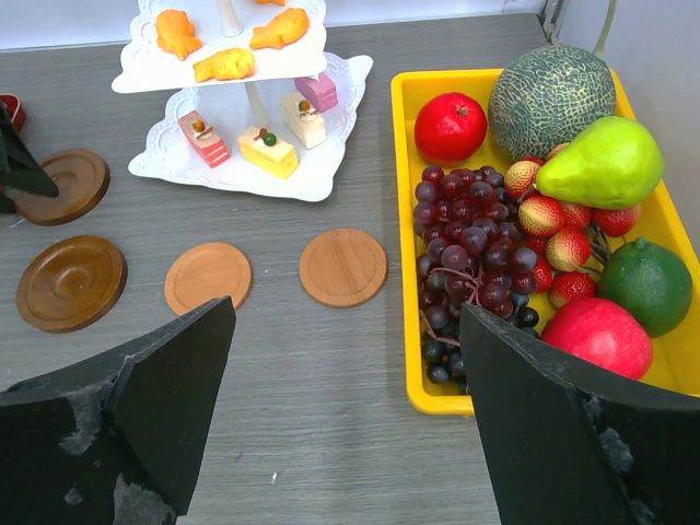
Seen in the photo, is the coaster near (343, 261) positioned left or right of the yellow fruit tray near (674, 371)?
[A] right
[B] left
B
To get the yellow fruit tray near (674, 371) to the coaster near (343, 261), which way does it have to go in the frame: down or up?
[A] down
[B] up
B
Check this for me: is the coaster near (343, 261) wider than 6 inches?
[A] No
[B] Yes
A
